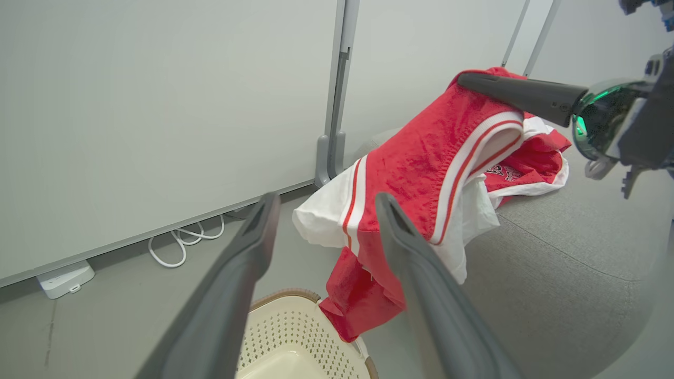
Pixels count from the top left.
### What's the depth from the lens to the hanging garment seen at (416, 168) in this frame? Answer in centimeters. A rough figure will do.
20

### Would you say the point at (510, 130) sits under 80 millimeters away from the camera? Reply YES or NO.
NO

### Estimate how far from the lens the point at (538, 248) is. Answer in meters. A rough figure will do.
0.35

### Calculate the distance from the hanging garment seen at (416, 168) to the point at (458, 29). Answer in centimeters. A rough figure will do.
106

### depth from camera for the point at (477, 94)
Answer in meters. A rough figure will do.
0.19

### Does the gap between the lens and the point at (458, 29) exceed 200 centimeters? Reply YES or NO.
NO

